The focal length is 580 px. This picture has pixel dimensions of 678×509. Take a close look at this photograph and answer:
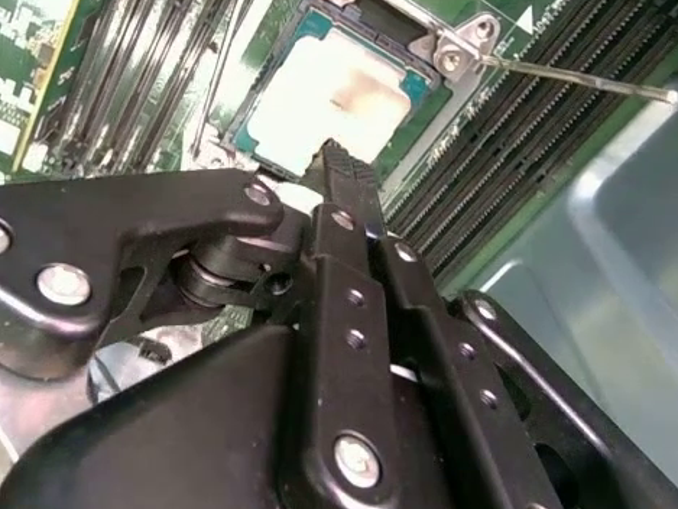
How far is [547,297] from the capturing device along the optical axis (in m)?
0.204

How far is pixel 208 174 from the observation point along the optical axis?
10.8 cm

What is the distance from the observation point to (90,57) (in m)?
0.171

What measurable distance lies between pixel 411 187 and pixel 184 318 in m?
0.124

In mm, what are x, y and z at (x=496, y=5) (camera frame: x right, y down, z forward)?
(48, -76, 174)

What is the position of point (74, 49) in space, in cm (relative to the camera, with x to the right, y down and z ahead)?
(-7.6, -5.9, 15.6)

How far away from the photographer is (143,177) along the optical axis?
3.78 inches

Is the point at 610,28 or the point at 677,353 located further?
the point at 610,28

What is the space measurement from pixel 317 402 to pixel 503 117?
155 millimetres

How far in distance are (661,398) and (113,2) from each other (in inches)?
7.37

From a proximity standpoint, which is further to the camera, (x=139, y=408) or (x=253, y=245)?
(x=253, y=245)

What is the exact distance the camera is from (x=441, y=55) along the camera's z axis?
0.176 meters

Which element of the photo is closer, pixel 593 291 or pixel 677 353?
pixel 677 353

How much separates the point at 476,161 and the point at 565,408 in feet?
0.375

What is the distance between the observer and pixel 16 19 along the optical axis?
168 millimetres

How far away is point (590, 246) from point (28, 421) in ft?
0.593

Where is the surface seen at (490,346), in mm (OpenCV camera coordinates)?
(29, 18, 114)

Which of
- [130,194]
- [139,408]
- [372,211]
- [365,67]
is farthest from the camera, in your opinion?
[365,67]

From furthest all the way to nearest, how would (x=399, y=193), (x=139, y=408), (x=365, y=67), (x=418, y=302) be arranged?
(x=399, y=193)
(x=365, y=67)
(x=418, y=302)
(x=139, y=408)

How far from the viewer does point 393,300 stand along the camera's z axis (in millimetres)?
111

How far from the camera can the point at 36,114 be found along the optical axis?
0.507ft

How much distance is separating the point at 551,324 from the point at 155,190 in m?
0.148

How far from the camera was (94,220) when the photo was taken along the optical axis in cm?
8.0
